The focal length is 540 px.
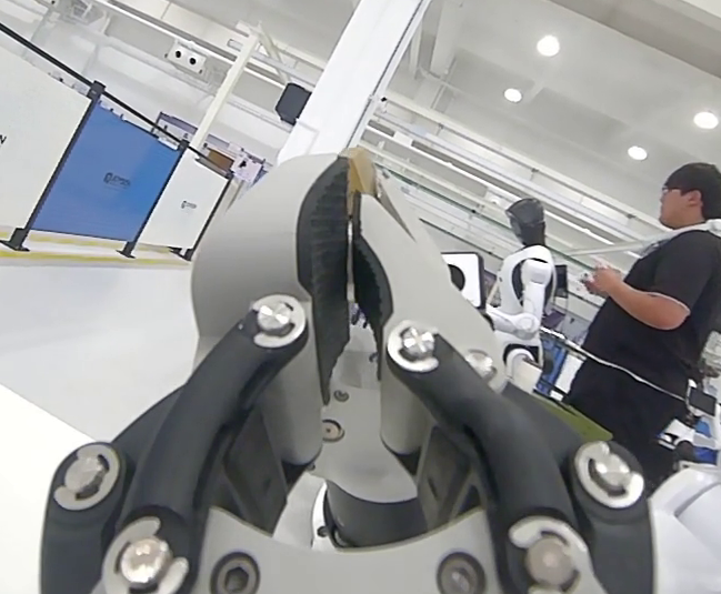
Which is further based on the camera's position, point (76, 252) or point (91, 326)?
point (76, 252)

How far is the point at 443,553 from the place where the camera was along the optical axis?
3.15 inches

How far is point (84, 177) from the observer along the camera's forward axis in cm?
377.7

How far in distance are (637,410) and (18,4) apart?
8.531 meters

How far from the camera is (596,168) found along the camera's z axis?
6.984m

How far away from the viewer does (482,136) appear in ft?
23.226

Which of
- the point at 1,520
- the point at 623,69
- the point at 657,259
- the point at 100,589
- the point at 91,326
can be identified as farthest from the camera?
the point at 623,69

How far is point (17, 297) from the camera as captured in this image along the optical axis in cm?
269.5

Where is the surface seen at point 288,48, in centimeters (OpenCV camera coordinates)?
(-103.6, -350.9, 710.0)

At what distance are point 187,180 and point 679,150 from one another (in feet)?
19.192

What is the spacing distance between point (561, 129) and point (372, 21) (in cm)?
361.7

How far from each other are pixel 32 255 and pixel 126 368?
1.335m

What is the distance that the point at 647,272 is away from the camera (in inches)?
68.96

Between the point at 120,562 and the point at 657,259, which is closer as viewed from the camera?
the point at 120,562

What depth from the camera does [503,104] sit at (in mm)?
6940

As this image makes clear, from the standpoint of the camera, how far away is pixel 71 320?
2821 mm

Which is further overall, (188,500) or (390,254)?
(390,254)

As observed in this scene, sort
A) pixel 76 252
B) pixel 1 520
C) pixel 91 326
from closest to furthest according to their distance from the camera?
pixel 1 520 → pixel 91 326 → pixel 76 252

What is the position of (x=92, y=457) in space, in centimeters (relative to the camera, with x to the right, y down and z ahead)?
(-4.5, 2.7, 9.3)

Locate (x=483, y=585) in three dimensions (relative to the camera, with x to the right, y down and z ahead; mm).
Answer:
(17, 39, 77)

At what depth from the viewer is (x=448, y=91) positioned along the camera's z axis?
7114mm

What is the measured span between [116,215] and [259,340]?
15.745 feet

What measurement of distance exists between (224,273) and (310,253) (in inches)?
0.88
